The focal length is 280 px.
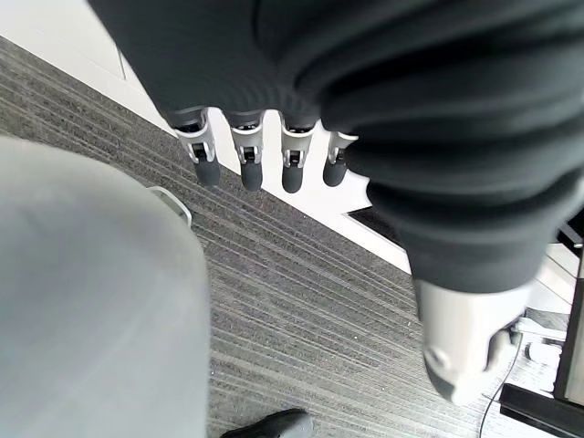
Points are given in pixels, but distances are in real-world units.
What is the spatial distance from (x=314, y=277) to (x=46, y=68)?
1.918ft

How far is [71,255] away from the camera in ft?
0.532

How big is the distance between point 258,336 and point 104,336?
0.443 metres

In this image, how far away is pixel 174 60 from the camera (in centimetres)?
7.2

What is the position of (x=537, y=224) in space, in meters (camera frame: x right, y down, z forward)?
(0.053, -0.002, 0.064)

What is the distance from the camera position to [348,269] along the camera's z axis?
25.52 inches

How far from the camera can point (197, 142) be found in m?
0.155

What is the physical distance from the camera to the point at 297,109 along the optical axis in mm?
77

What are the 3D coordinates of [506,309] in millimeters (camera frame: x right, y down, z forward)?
(72, 26, 99)

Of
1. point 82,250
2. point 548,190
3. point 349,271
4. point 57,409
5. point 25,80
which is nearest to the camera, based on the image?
point 548,190

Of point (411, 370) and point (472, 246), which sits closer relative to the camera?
point (472, 246)

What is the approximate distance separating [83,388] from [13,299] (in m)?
0.056

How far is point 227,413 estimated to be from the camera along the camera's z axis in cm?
55.8

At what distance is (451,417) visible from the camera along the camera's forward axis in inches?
30.71

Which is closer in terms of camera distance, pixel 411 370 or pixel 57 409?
pixel 57 409

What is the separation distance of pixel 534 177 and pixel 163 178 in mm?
540

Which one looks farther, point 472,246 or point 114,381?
point 114,381

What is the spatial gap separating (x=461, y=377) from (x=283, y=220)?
1.553ft

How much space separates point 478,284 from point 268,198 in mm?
511

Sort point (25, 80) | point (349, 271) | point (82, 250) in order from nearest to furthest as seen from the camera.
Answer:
1. point (82, 250)
2. point (25, 80)
3. point (349, 271)

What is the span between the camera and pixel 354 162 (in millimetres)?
78

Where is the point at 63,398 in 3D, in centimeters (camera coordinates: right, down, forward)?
(-11.4, 7.9, 13.8)

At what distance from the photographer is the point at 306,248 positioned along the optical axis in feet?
1.992
